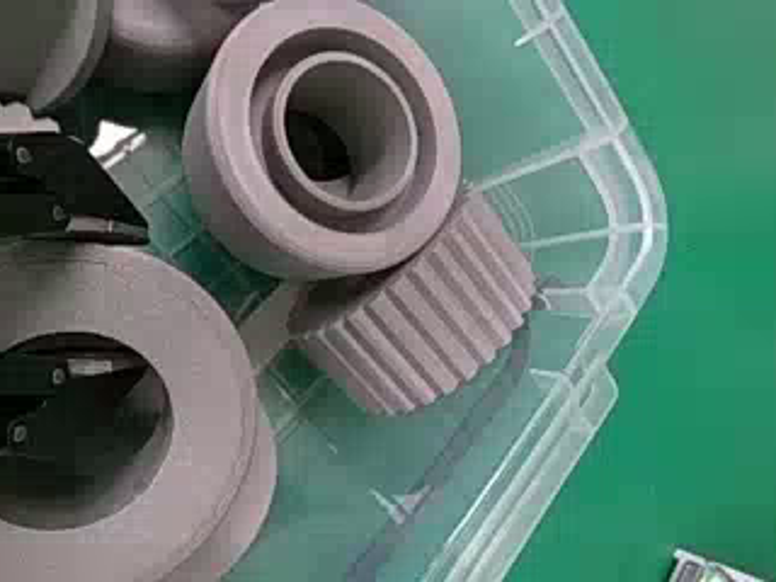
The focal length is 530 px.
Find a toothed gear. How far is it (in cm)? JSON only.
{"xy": [401, 331], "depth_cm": 19.6}
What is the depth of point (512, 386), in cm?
19.1
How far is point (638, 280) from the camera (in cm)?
19.9
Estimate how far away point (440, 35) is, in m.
0.21
